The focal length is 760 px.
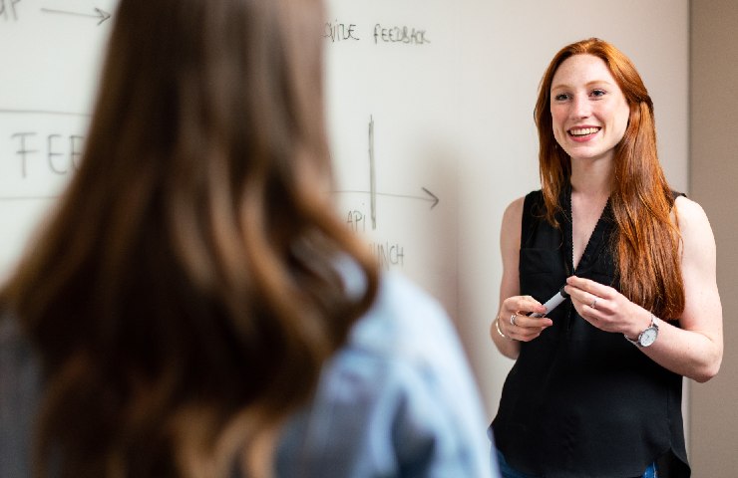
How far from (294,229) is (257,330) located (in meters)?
0.08

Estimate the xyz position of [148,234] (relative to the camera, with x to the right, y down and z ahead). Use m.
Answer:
(-0.16, 0.00, 0.56)

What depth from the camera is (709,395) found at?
2.62 meters

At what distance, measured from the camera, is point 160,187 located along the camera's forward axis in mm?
564

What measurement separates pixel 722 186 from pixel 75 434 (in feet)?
8.08

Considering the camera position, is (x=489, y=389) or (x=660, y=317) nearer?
(x=660, y=317)

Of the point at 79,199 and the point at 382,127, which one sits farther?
the point at 382,127

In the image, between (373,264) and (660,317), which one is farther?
(660,317)

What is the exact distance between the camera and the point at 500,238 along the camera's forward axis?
2.00 meters

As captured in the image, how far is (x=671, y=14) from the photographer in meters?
2.57

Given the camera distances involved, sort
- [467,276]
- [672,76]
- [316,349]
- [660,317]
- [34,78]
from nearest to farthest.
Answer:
[316,349], [34,78], [660,317], [467,276], [672,76]

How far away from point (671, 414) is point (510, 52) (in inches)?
39.7

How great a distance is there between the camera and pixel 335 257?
0.58 meters

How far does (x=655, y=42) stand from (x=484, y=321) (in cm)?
116

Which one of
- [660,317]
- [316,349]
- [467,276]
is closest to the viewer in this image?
[316,349]

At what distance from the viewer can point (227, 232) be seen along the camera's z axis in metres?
0.55

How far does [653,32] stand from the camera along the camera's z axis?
2494 millimetres

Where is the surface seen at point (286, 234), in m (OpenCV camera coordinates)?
(-0.06, 0.00, 0.56)

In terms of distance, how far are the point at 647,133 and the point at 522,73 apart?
473mm

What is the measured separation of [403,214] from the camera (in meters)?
1.81

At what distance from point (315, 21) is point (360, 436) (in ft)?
1.05

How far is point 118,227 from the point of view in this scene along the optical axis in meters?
0.56

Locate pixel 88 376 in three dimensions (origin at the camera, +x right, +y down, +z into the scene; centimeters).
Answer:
(-21, 10, 57)
